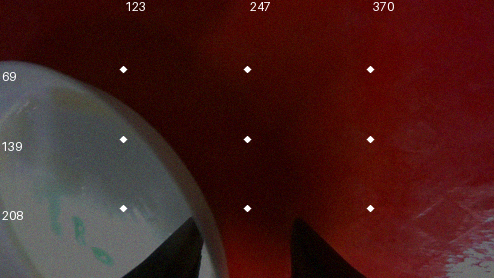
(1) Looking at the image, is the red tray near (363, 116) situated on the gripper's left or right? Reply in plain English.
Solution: For the red tray near (363, 116), it's right.
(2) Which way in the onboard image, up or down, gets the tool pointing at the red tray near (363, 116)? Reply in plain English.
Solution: Shift up, then it points at the red tray near (363, 116).
